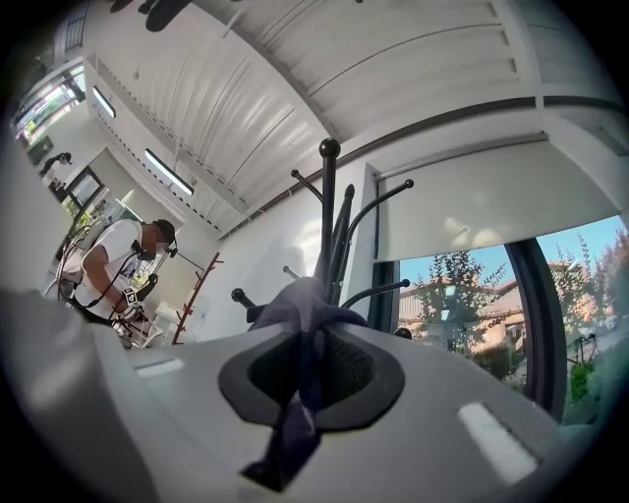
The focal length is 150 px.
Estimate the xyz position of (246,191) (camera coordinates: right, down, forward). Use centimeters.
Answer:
(-110.1, -91.2, 210.5)

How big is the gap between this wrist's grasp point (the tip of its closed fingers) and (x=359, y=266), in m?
0.524

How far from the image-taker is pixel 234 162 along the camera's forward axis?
1694 mm

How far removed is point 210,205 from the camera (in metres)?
2.687

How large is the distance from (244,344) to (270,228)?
4.808 ft

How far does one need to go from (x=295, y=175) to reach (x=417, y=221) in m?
0.655

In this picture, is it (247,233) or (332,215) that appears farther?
(247,233)

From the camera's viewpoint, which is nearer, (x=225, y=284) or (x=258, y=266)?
(x=258, y=266)

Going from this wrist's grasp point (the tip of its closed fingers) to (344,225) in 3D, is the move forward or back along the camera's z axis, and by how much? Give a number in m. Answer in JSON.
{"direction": "forward", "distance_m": 0.206}

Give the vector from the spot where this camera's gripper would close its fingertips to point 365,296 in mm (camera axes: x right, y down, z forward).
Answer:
(101, 38, 165)

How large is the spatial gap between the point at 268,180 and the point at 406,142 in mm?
1635

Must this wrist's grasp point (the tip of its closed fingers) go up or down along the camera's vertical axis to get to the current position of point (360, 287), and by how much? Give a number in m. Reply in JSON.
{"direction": "down", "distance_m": 0.099}

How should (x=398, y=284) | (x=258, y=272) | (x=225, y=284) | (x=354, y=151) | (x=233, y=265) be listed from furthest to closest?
(x=233, y=265) → (x=225, y=284) → (x=354, y=151) → (x=258, y=272) → (x=398, y=284)

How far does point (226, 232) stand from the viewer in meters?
3.062

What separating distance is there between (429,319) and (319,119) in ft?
4.976

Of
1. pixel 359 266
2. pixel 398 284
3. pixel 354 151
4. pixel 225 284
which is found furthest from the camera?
pixel 225 284

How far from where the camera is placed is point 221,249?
2.761 meters

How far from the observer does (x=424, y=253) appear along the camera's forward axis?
0.562 meters

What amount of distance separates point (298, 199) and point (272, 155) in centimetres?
66.3

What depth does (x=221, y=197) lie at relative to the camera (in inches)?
81.62

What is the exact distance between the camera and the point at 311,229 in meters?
0.917

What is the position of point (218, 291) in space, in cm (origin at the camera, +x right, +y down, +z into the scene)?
(-104.3, 44.8, 138.2)

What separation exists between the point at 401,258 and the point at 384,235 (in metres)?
0.185

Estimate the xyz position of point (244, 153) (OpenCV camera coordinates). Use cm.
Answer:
(-90.3, -119.4, 155.5)

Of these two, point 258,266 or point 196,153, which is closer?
point 258,266

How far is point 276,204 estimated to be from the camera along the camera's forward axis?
1.890 metres

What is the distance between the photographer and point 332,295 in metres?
0.217
